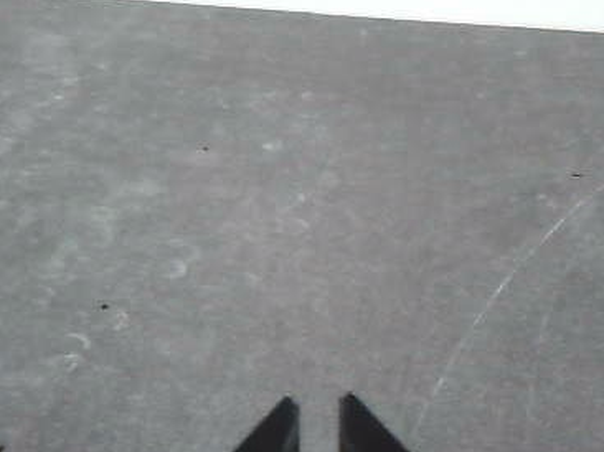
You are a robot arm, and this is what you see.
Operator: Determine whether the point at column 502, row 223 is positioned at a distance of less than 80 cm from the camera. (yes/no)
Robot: Yes
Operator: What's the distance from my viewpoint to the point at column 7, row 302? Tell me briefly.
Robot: 32.8 cm, roughly.
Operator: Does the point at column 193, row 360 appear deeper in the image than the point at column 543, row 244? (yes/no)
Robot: No
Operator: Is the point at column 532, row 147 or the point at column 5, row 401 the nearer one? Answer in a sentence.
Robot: The point at column 5, row 401 is closer to the camera.
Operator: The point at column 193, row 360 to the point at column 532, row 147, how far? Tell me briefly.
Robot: approx 28.5 cm
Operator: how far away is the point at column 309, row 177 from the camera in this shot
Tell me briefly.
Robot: 43.9 cm from the camera.
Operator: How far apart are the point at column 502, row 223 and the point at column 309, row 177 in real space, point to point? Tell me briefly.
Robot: approx 11.4 cm
